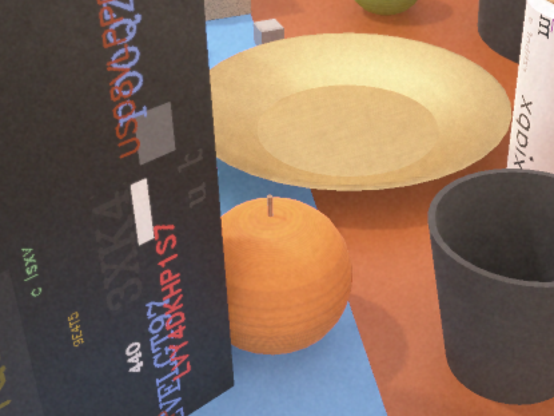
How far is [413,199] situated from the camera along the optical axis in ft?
1.74

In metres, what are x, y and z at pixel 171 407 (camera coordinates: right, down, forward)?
(-0.044, 0.083, 0.394)

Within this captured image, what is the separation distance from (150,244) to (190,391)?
0.274 ft

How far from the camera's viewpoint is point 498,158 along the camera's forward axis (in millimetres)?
565

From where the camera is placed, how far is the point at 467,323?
380 mm

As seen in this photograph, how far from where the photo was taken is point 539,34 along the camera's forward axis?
1.490 feet

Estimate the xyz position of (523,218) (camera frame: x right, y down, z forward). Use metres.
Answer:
(0.114, 0.005, 0.421)

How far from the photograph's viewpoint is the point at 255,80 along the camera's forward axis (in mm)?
632

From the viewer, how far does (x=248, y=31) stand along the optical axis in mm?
731

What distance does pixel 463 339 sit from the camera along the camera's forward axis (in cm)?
38.9

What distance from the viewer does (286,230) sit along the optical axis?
401mm

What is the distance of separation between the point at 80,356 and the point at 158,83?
10.6 cm

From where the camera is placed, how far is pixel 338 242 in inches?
16.23

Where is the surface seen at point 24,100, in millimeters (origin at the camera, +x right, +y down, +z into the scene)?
(-77, -33, 284)
